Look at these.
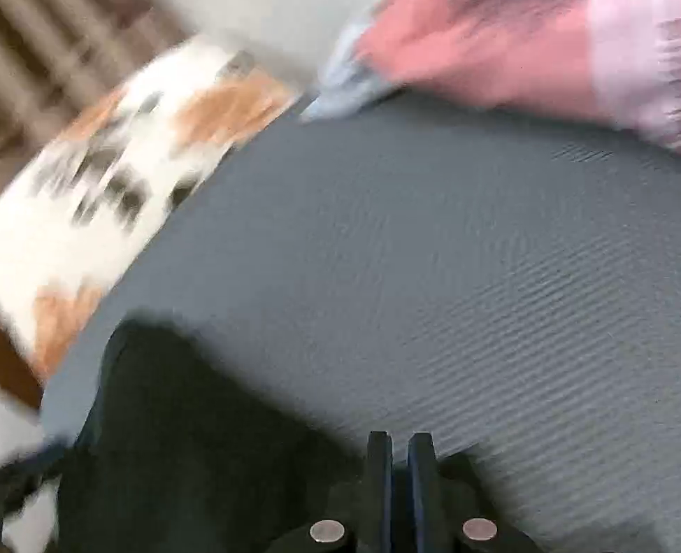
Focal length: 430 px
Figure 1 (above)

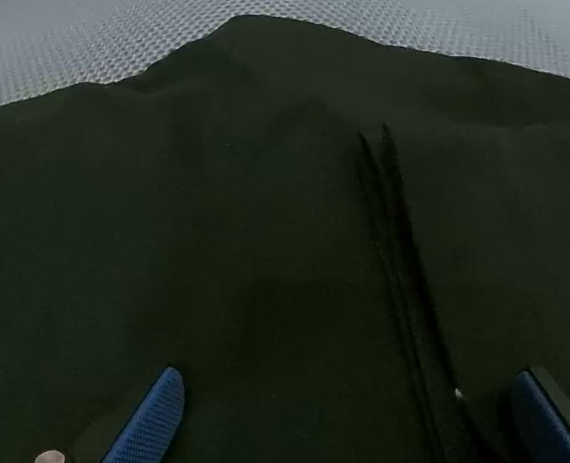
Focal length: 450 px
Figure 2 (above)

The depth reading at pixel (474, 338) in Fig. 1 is 183mm.
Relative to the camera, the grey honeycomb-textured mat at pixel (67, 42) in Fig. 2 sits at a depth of 231mm.
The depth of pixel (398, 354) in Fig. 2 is 110mm.
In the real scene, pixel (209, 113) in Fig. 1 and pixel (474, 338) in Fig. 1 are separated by 550mm, point to point.
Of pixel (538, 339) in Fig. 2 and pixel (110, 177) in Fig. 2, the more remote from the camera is pixel (110, 177) in Fig. 2.
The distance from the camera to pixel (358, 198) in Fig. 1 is 312mm.
